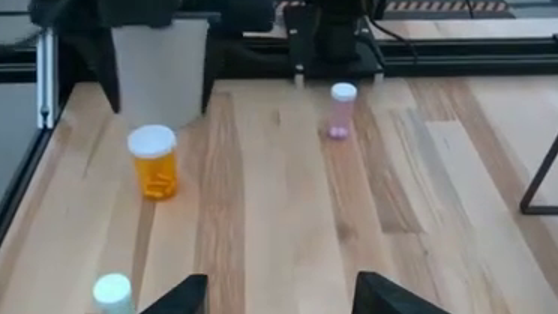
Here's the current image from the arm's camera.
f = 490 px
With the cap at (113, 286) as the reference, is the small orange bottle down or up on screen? Up.
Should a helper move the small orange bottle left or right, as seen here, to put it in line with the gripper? Right.
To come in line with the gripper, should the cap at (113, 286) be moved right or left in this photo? Right.
